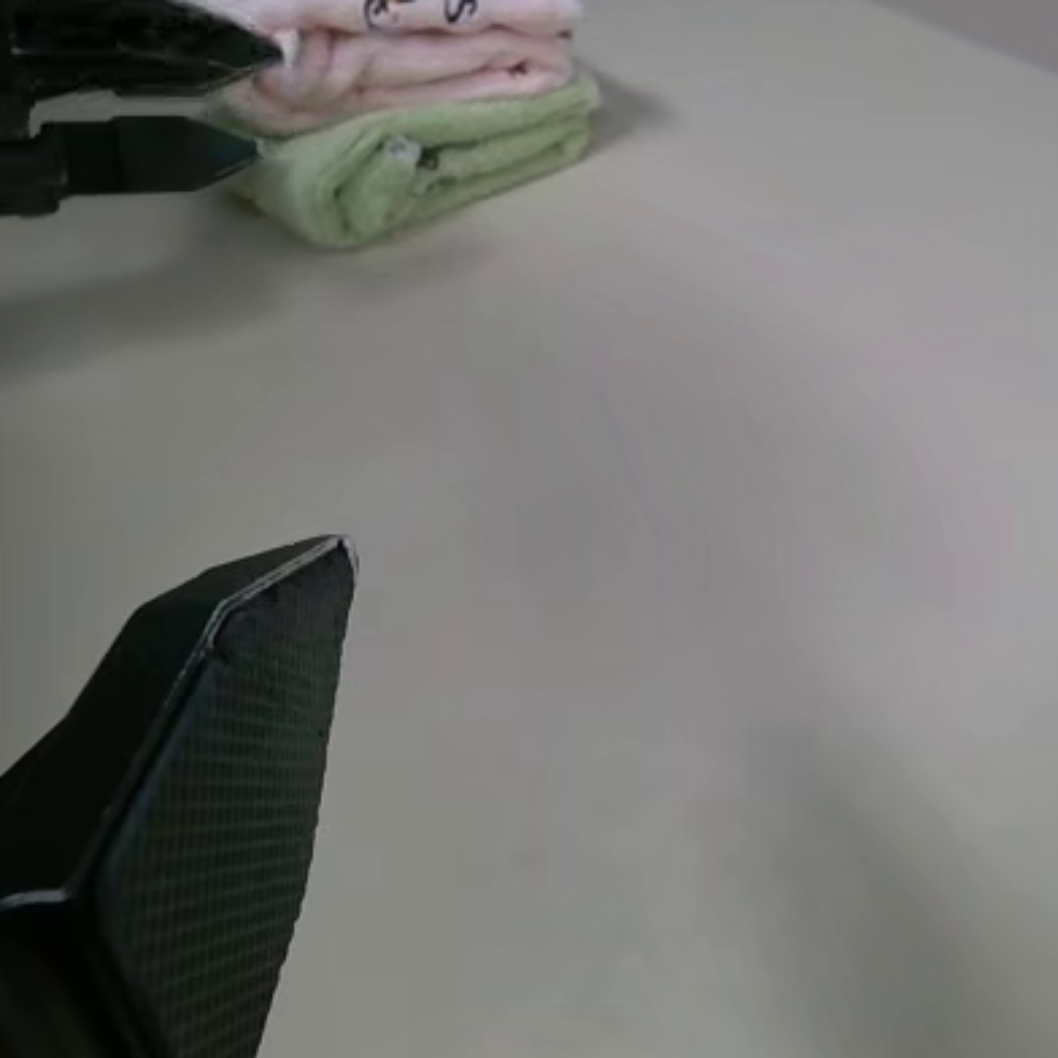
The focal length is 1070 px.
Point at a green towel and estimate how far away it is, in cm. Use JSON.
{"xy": [349, 184], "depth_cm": 42.1}
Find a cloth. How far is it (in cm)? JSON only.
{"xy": [398, 9], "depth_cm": 42.3}
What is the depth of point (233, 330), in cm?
39.5
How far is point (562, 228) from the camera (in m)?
0.438
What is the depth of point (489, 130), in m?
0.450
